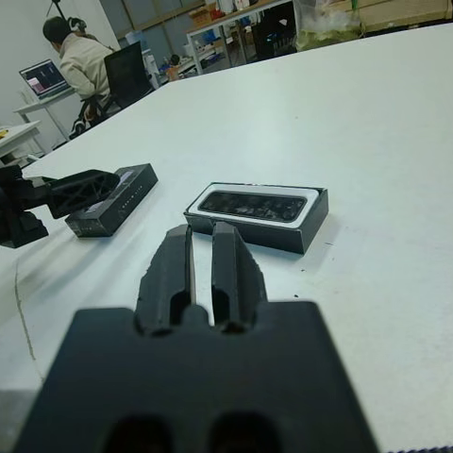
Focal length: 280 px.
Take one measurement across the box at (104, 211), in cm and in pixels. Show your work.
Actual size ≈ 12.0 cm
Opposite edges: (79, 236), (151, 167)
Size in pixels = sqrt((151 - 79)^2 + (236 - 167)^2) = 100 px
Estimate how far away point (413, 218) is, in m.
0.18
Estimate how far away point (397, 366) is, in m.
0.12
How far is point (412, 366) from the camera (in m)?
0.12
